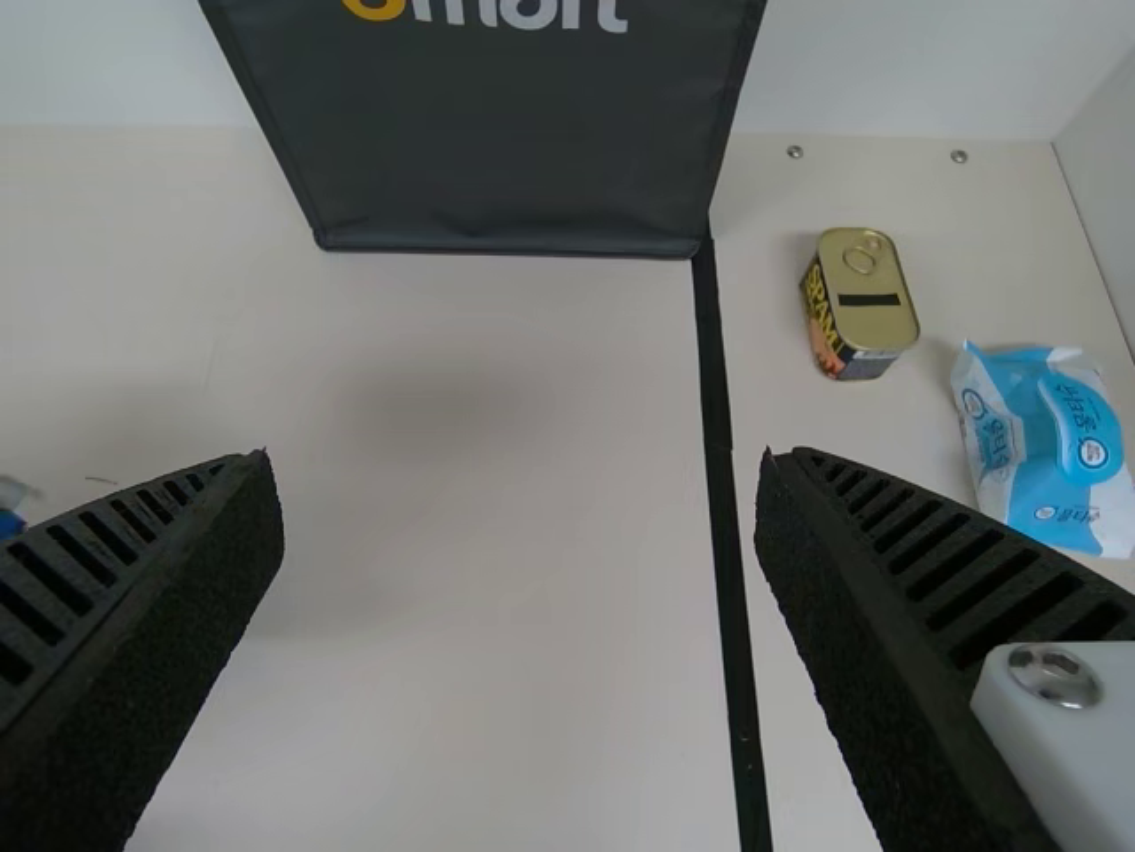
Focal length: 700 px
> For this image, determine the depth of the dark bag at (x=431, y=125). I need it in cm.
43.8 cm
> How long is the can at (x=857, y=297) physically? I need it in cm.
10.9 cm
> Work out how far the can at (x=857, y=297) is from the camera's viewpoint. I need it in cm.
47.1 cm
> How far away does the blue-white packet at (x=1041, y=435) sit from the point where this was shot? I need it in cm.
41.5 cm
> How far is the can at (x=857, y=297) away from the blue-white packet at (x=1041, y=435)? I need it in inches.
5.5 in
